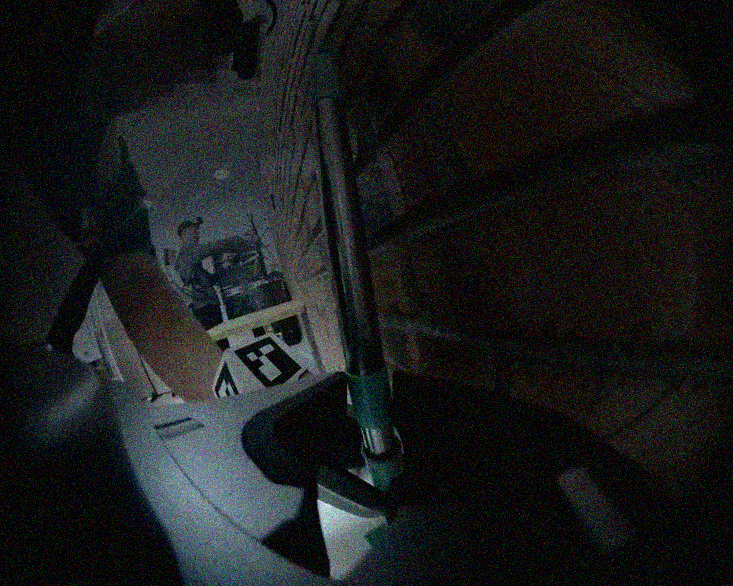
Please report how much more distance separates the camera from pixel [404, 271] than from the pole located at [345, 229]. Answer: It's 2.6 centimetres deeper.
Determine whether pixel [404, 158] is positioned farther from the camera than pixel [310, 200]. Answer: no
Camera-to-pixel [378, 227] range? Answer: Roughly 11.9 centimetres.
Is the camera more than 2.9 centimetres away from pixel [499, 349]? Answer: yes
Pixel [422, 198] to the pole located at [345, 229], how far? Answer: It's about 4.2 centimetres.
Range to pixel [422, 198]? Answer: The camera is 7.9 centimetres from pixel [422, 198].
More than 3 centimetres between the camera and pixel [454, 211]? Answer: yes
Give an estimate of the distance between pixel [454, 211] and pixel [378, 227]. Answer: Roughly 6.1 centimetres in a straight line.
